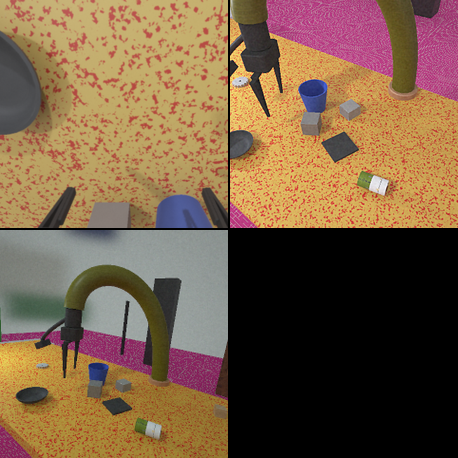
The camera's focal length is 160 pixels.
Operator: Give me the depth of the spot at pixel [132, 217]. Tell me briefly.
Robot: 21.1 centimetres, roughly.
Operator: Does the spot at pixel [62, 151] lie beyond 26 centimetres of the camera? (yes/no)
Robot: no
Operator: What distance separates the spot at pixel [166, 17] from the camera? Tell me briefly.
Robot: Roughly 11.1 centimetres.
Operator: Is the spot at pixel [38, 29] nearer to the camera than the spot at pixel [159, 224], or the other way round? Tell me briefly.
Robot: The spot at pixel [38, 29] is closer to the camera.
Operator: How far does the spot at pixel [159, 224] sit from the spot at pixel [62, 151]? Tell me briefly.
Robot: Best guess: 13.0 centimetres.
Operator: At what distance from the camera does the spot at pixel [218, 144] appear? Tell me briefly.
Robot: Its depth is about 14.4 centimetres.
